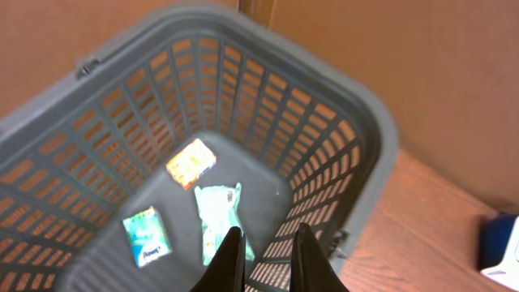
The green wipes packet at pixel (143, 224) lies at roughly 0.398 meters from the camera.
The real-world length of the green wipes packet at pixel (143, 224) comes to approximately 0.074 meters.
